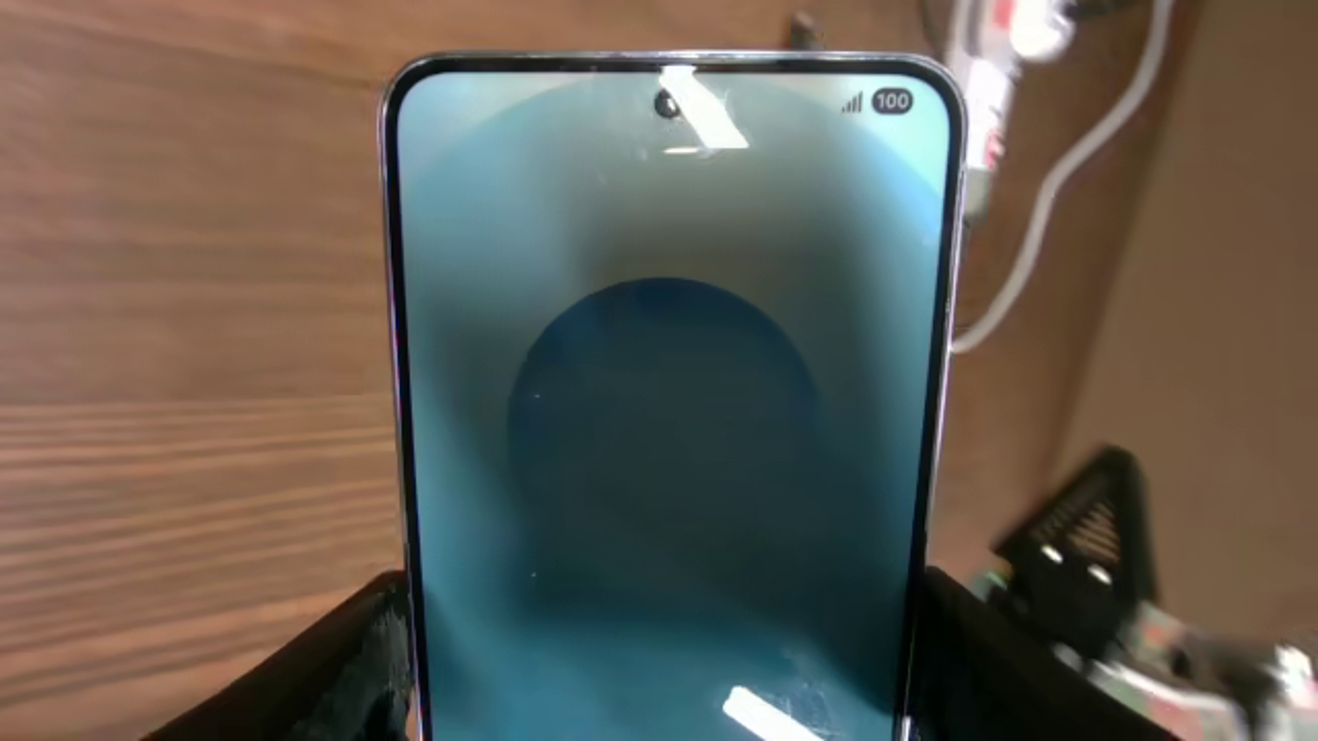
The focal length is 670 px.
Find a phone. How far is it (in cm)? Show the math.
Position in the image: (674, 219)
Edges: (398, 397), (940, 397)
Apparent span = 940 - 398 = 542 px
Real span: about 6.9 cm
Depth = focal length * real span / apparent span = 670 * 6.9 / 542 = 8.5 cm
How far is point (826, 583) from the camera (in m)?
0.090
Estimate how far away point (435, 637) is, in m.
0.092
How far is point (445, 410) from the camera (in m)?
0.086
